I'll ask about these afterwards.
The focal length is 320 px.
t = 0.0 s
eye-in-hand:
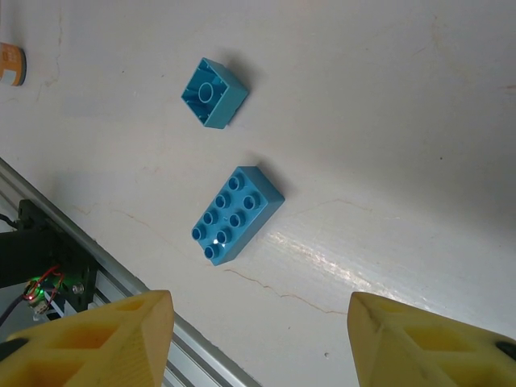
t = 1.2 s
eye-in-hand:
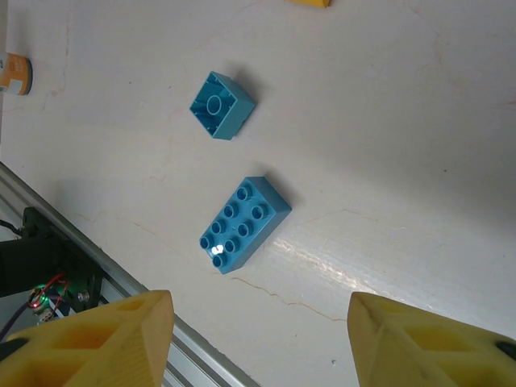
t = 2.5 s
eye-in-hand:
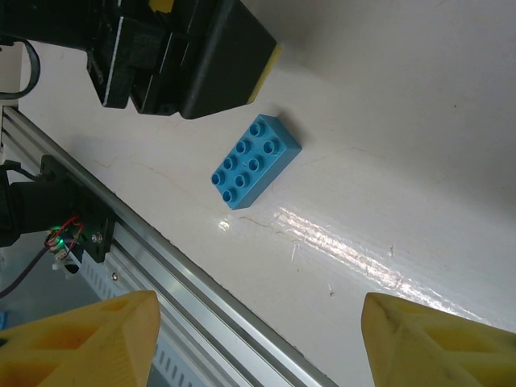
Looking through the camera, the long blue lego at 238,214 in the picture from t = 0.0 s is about 19.4cm away.
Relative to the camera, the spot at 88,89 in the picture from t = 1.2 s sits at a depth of 34.3cm.
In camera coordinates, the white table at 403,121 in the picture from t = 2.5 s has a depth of 17.0cm.
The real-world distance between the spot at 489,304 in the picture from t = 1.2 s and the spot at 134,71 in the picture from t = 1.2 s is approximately 31.3cm.
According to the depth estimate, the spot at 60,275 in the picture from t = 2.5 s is 48.4cm from the camera.
